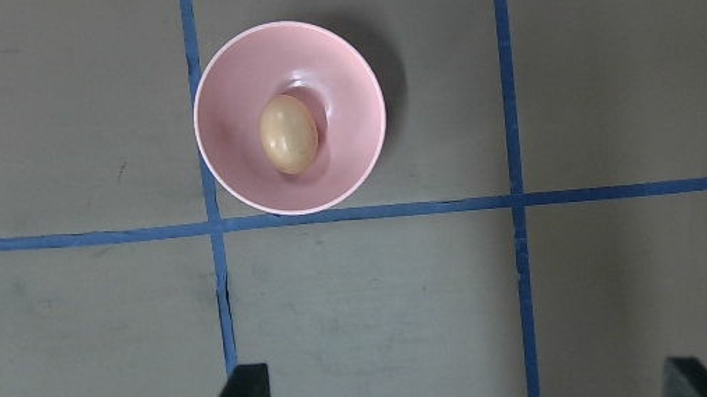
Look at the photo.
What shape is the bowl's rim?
Round, like a circle

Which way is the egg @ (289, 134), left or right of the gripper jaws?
left

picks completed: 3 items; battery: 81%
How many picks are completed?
3 items have been picked so far.

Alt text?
An egg in a pink bowl on a grey surface marked with blue tape.

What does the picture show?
A pink bowl holding a pale egg sits on a grey surface divided by strips of blue tape, with dark gripper tips at the bottom edge.

